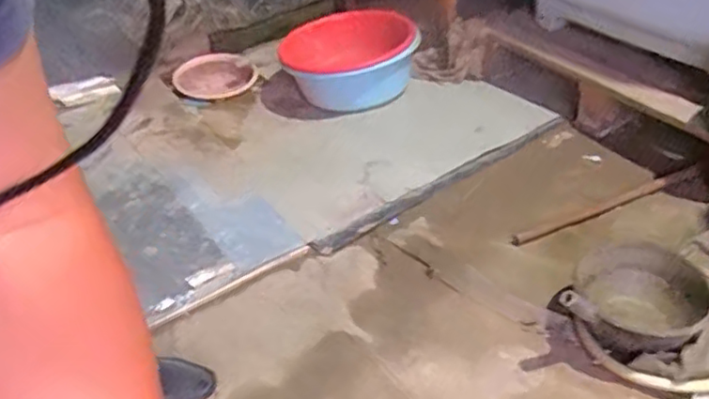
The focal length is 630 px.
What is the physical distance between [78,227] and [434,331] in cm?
86.3

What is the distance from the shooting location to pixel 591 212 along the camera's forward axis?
1286mm

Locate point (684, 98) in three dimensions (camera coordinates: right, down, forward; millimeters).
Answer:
(685, -211, 1275)

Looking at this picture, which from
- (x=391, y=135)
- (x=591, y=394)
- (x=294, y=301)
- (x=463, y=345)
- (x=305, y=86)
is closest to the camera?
(x=591, y=394)

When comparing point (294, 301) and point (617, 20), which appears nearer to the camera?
point (294, 301)

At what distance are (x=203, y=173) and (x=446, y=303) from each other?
2.332 feet

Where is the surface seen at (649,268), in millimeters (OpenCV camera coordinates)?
(531, 124, 1091)

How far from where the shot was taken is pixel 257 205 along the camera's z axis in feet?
4.687

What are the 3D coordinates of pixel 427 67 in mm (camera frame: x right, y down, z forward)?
(213, -379, 1821)

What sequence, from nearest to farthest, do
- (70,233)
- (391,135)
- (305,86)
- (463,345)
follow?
(70,233) < (463,345) < (391,135) < (305,86)

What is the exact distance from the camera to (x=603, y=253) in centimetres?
114.0

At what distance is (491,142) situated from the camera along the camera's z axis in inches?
59.37

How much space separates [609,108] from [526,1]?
42.5 centimetres

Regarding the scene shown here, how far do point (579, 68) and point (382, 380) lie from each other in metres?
0.915

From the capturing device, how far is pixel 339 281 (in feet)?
3.943

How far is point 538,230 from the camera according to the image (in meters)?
1.253

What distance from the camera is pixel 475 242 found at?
125.2cm

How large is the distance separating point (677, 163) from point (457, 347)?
726 millimetres

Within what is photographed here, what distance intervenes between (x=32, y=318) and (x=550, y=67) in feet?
4.737

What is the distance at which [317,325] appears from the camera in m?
1.140

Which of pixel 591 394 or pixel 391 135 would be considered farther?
pixel 391 135

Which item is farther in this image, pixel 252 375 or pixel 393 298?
pixel 393 298

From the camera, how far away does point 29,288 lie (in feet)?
0.974
